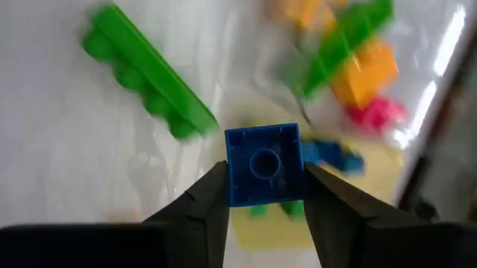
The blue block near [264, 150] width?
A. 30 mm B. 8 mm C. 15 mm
A. 30 mm

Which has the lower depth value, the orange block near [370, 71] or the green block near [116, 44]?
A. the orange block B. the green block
B. the green block

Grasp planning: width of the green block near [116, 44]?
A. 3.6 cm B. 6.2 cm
A. 3.6 cm

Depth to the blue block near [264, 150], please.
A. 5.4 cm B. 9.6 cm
B. 9.6 cm

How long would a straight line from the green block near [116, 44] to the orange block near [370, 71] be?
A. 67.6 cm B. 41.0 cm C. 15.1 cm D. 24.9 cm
D. 24.9 cm

